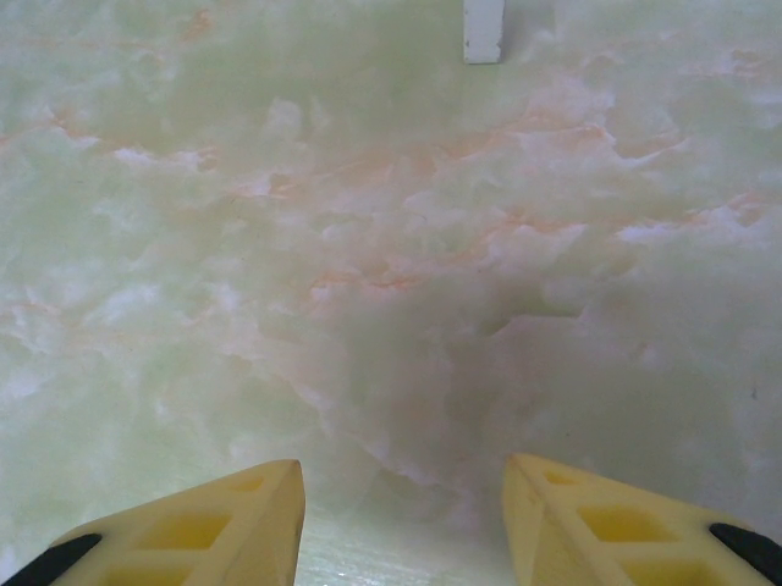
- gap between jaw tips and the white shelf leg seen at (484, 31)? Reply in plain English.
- Distance from the fingertips to the white shelf leg seen at (484, 31): 13.0 cm.
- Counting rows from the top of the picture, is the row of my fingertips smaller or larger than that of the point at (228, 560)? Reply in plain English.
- The row number is smaller for the fingertips.
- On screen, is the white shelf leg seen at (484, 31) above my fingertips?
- Yes.
